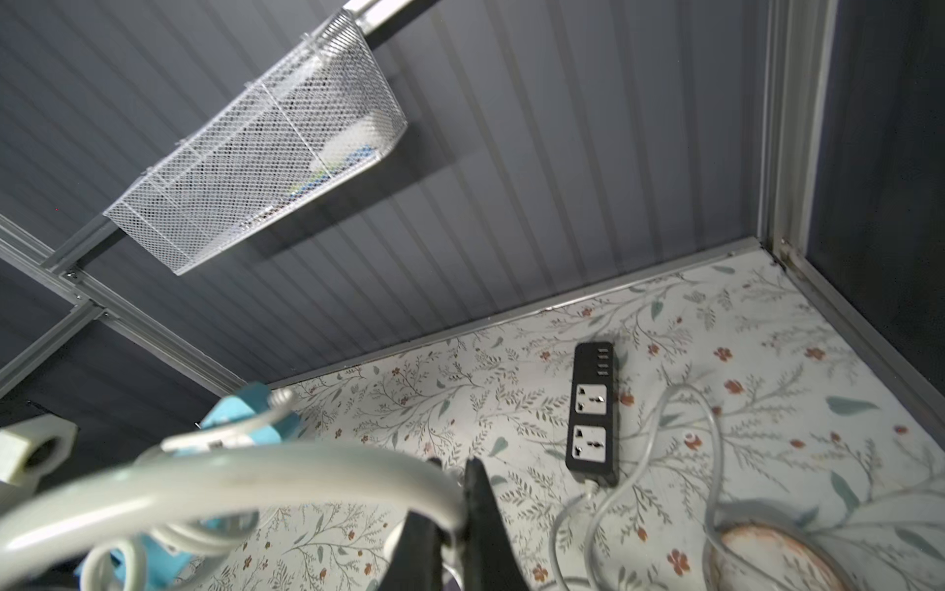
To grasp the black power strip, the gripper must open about 2 in.
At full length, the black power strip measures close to 6 in.
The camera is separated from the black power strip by 15 in.
